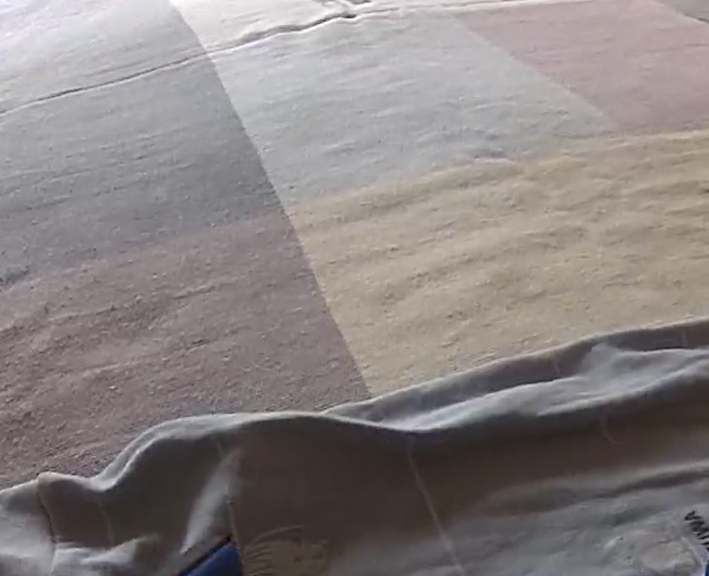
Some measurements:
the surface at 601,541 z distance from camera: 18.8 cm
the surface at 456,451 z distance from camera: 21.0 cm
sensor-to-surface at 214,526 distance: 19.3 cm
